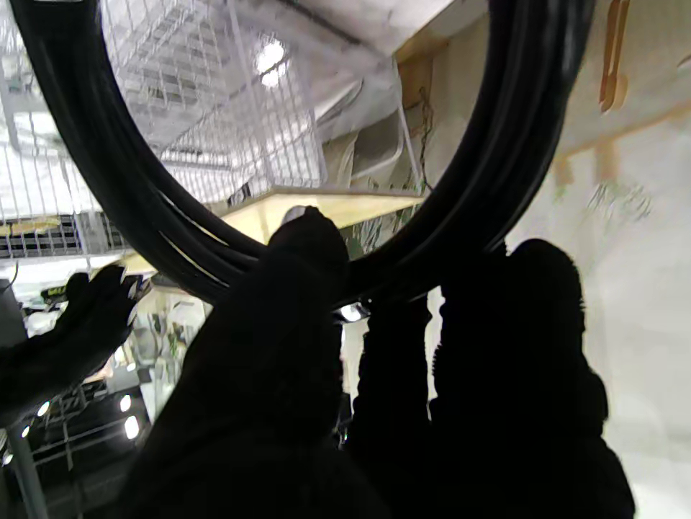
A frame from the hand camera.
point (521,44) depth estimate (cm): 8
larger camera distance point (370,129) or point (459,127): point (370,129)
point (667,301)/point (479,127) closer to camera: point (479,127)
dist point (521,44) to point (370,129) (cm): 89
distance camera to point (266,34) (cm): 37
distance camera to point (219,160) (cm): 69
